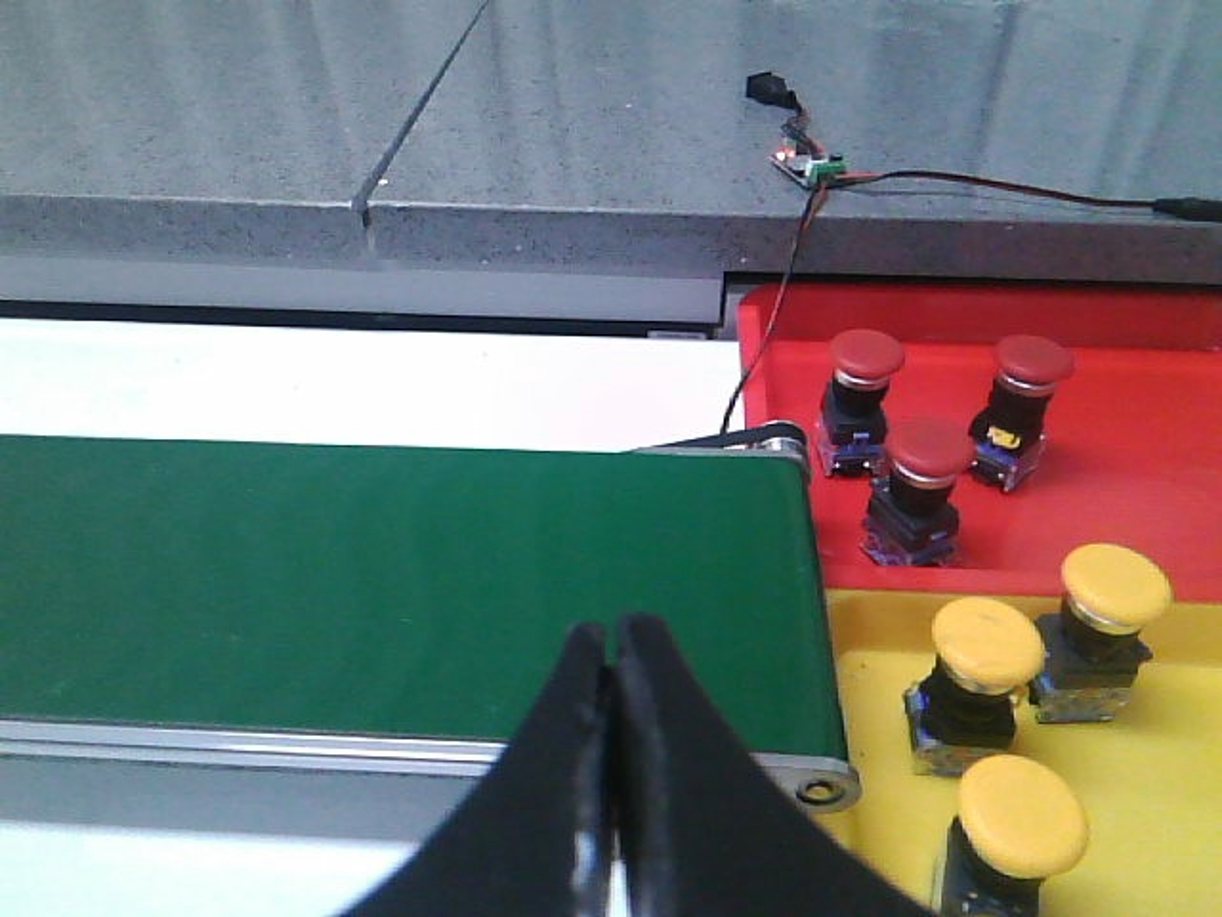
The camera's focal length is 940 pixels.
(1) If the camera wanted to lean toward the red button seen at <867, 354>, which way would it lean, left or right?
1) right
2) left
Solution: 1)
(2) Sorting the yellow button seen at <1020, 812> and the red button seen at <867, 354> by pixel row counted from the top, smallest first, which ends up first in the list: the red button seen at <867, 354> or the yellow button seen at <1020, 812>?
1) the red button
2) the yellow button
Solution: 1)
